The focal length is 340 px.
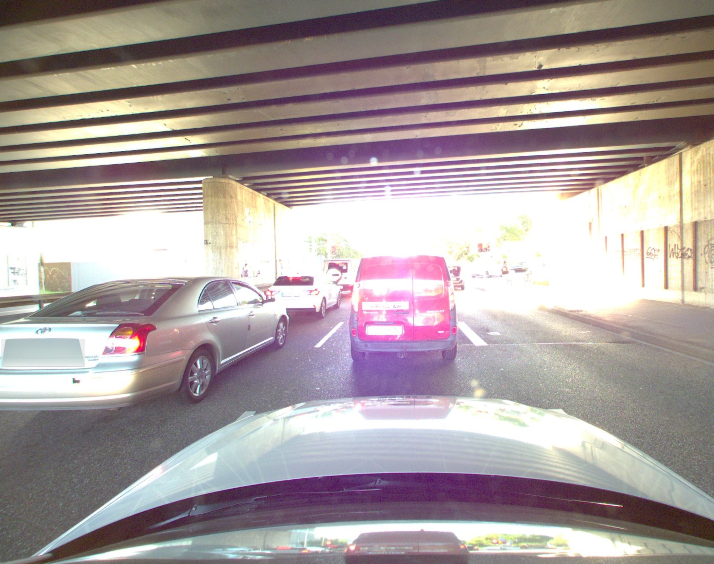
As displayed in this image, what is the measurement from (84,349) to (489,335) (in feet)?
21.7

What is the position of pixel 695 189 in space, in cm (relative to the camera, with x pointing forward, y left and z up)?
(841, -975, 263)

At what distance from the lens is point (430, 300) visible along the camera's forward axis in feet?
16.7

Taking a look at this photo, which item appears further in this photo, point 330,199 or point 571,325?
point 330,199

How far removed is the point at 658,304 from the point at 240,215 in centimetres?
1483

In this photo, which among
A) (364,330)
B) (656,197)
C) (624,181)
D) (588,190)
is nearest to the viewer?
(364,330)

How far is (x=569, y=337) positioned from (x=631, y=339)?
113 centimetres

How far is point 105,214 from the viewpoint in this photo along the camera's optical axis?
2337 centimetres

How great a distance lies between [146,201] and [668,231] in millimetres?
23707

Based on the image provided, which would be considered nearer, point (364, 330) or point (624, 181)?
point (364, 330)

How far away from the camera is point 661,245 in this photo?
32.1 feet

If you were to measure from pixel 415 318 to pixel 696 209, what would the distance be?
9769 mm

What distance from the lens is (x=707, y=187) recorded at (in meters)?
8.02

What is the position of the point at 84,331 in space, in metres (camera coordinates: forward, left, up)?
(3.45, 2.44, -0.44)

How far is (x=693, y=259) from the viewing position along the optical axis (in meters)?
8.63

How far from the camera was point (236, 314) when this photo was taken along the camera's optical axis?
5.06 metres

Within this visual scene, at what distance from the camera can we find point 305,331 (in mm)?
8510

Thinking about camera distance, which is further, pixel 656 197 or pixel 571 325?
pixel 656 197

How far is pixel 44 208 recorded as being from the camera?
21.7m

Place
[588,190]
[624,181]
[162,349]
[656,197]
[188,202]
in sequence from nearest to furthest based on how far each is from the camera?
[162,349]
[656,197]
[624,181]
[588,190]
[188,202]

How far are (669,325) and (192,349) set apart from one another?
29.1ft

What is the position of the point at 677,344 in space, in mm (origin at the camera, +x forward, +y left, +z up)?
(5331, -5688, -1102)

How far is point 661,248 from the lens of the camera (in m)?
9.76
